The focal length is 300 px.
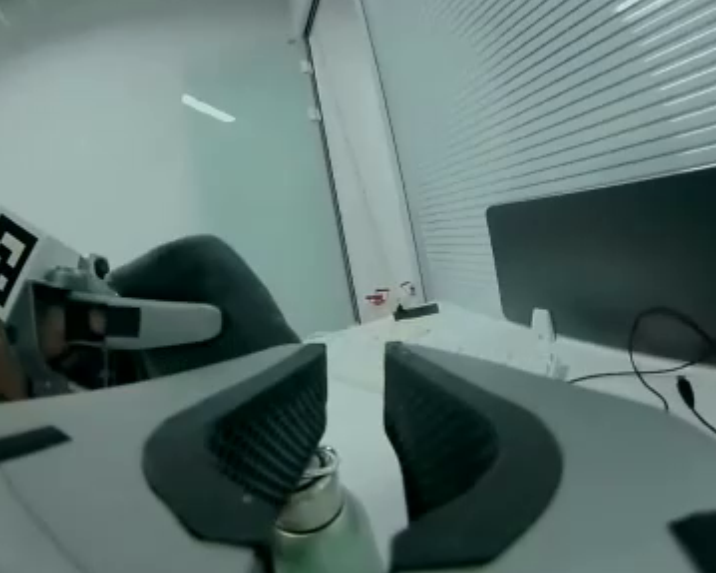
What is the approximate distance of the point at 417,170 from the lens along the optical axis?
826mm

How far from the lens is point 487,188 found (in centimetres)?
59.9

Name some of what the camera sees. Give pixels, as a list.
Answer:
- container (322, 540)

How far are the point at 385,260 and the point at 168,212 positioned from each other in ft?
4.948

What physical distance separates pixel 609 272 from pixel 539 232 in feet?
0.432

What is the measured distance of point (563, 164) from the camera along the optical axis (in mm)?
418

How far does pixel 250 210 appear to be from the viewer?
1732 millimetres

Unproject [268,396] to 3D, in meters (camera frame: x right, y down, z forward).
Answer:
(-0.024, 0.031, 0.084)

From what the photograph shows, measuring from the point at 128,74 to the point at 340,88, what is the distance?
153.2 centimetres

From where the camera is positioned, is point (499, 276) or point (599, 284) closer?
point (599, 284)

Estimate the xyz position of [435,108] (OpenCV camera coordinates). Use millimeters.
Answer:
(204, -439, 658)

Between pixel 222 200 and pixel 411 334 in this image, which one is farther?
pixel 222 200

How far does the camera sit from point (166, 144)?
1537mm

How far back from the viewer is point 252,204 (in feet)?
5.668

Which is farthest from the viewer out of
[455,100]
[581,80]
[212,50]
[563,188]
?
[212,50]

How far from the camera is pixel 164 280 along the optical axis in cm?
18.5

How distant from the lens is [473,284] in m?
0.743

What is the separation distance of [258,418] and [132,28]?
2.648 meters
